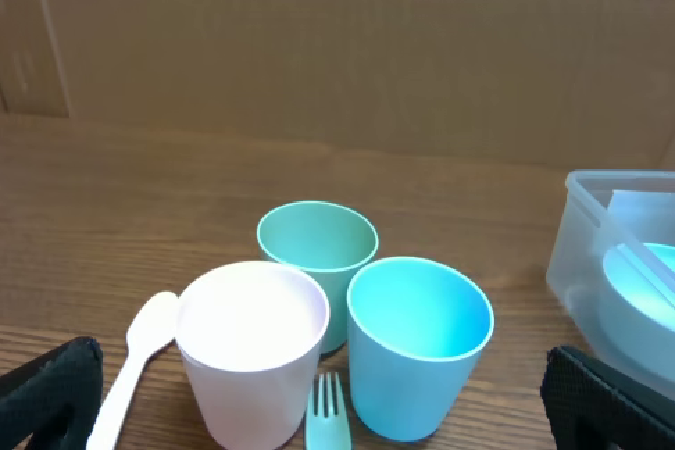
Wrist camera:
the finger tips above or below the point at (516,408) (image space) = above
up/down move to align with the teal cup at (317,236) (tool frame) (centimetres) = down by 9.2
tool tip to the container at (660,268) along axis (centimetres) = 14.3
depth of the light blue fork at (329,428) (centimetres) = 25.5
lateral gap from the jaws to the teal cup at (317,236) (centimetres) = left by 0.6
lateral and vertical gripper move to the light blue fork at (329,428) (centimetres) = right by 0.2, down by 15.6
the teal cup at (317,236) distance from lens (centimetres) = 32.3
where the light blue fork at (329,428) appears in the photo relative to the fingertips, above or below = below
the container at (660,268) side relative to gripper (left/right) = right
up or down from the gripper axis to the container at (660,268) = down
